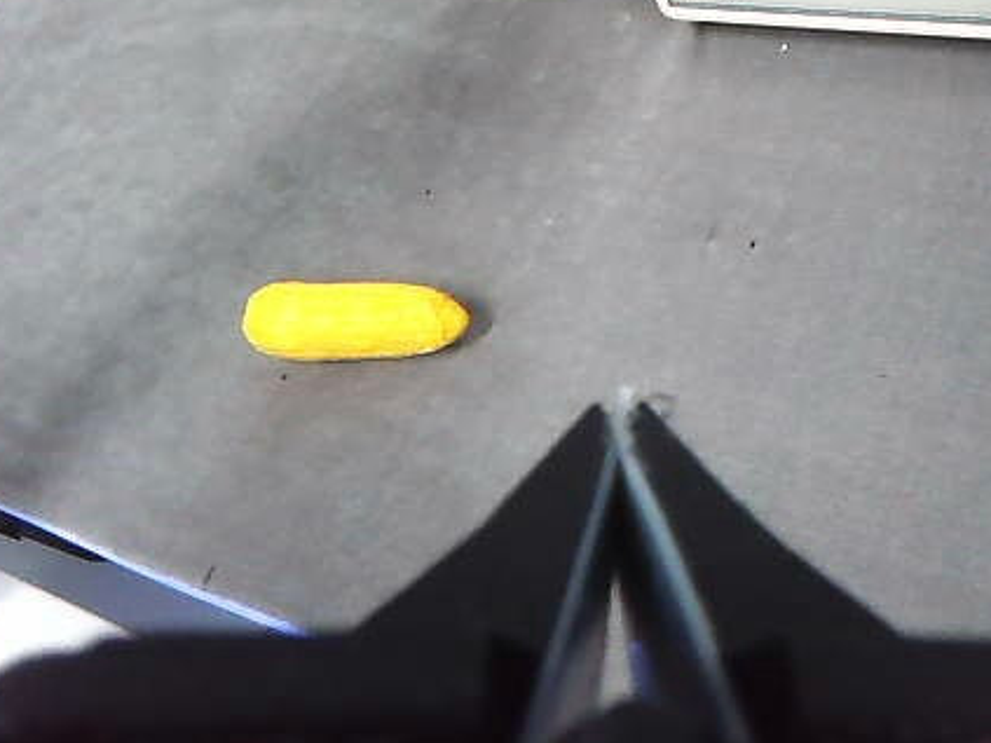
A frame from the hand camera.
Q1. In a 1x2 grid whose cells are indexed by decreasing x, which cell contains the corn, column 0 or column 1?
A1. column 1

Q2. With pixel x increasing to the right, is the image centre's x minus the corn's x-coordinate negative or positive?
A2. positive

